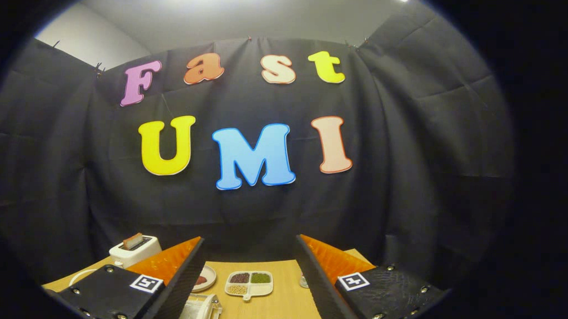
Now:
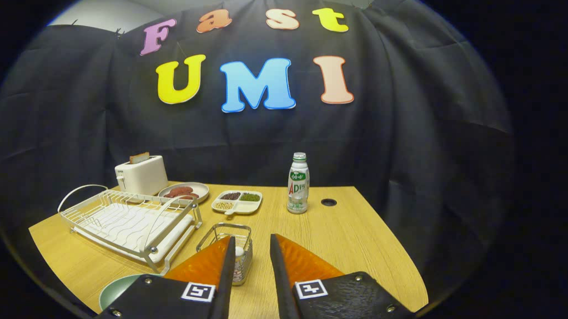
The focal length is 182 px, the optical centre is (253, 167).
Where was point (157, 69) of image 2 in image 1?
[141, 128]
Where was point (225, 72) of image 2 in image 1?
[218, 142]
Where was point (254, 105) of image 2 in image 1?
[252, 182]
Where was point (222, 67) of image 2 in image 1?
[214, 135]
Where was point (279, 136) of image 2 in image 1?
[278, 211]
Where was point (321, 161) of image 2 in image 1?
[320, 232]
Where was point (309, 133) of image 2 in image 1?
[309, 206]
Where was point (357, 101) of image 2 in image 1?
[355, 166]
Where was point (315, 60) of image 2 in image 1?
[313, 123]
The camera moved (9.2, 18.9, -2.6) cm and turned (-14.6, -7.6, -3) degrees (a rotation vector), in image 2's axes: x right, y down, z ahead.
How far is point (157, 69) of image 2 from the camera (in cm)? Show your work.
In image 1: (141, 128)
Lens distortion: too large to triangulate
Depth ≈ 77.7 cm
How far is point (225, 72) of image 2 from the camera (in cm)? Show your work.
In image 1: (218, 142)
Lens distortion: too large to triangulate
Depth ≈ 75.1 cm
